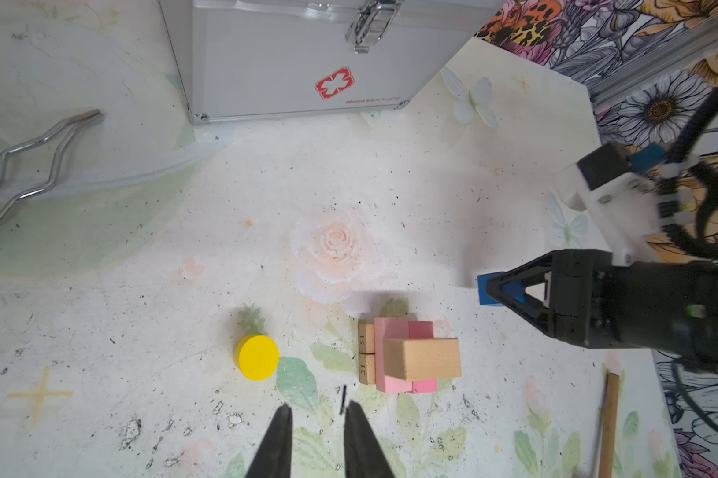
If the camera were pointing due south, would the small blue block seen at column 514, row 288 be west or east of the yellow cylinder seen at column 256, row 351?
west
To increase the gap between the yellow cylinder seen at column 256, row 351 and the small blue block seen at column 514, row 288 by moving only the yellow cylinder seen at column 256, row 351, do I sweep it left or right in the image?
left
